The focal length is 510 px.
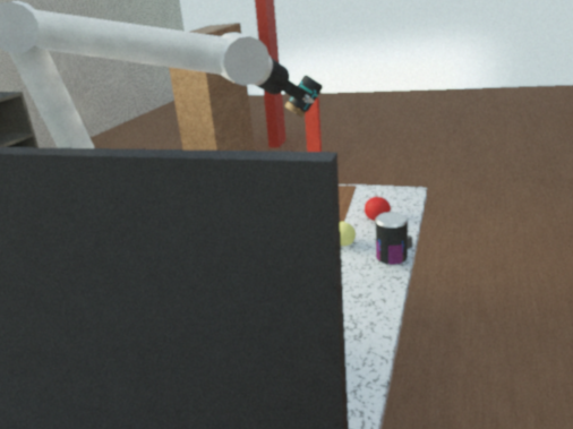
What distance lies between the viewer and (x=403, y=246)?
1.24 m

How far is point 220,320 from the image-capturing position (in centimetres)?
47.0

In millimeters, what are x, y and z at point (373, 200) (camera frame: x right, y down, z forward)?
(236, -38, 1447)

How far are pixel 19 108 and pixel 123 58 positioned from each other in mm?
1453

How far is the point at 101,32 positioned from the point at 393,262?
0.83 m

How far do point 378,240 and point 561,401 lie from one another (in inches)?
37.00

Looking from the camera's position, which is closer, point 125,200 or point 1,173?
point 125,200

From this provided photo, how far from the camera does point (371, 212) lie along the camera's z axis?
144.0 centimetres

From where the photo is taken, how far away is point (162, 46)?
105.9 centimetres

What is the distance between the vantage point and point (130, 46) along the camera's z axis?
1052mm

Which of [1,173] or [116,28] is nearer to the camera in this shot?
[1,173]

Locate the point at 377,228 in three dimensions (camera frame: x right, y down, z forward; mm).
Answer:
(213, 32, 1239)

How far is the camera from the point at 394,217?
48.96 inches

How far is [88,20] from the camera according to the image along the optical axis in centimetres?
104.3

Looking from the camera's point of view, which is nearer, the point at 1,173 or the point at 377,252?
the point at 1,173

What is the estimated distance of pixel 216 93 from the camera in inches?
98.80

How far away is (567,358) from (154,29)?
172.5cm
